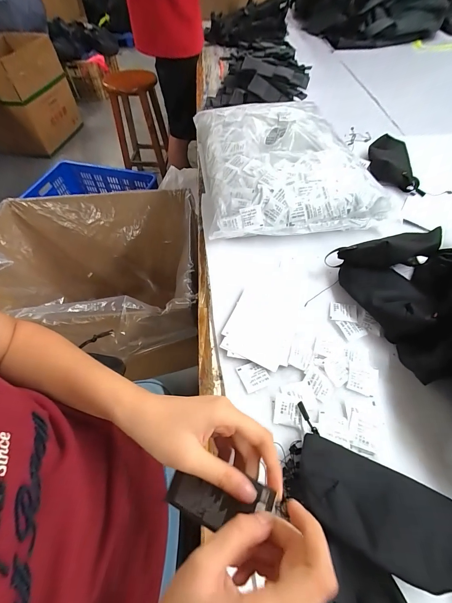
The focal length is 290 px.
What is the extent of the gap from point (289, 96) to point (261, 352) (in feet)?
3.131

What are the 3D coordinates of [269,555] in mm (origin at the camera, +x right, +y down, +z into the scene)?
(30, 179, 201)

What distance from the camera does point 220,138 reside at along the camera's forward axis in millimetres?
655

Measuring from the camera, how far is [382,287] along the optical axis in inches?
18.53

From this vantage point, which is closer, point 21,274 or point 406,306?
point 406,306

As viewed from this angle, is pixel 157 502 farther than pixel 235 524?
Yes

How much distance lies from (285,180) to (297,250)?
0.464 feet

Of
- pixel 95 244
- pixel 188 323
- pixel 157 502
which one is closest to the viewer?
pixel 157 502

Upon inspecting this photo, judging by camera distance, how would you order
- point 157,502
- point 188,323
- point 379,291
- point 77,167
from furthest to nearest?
point 77,167
point 188,323
point 379,291
point 157,502

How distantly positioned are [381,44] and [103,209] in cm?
199.1

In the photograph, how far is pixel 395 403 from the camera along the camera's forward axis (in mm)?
404

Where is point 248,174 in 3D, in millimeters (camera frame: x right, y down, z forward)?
(45, -255, 573)

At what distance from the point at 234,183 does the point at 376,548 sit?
57.4 cm

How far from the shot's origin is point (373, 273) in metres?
0.482

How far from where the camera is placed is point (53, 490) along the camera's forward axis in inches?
8.93

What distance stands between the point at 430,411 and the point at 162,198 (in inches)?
35.32

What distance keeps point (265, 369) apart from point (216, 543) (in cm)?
24.9

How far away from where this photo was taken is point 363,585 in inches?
11.14

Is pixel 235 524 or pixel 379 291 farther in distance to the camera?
pixel 379 291

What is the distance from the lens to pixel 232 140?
0.651 meters

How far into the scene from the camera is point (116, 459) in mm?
265

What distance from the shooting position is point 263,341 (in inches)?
17.41

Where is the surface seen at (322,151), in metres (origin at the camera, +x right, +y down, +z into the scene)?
(0.206, -0.321, 0.611)
